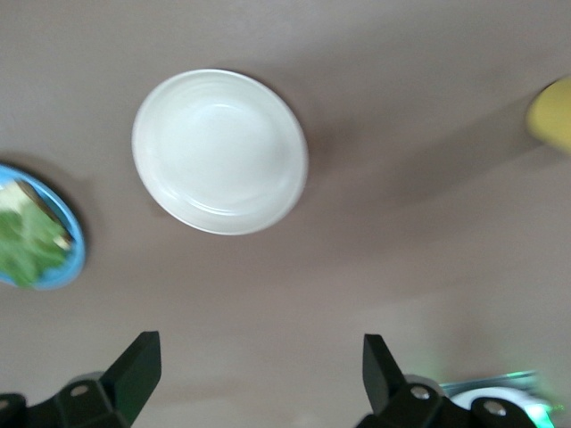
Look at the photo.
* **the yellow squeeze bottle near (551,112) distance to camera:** 338 millimeters.
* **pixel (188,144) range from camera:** 407 millimeters.
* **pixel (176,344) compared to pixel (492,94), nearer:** Pixel (492,94).
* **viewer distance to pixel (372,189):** 426 millimeters.
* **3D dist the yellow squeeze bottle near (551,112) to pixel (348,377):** 497 millimeters.
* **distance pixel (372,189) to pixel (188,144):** 228 millimeters.
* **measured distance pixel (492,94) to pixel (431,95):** 63 millimeters.
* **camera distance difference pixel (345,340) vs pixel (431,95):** 193 millimeters.
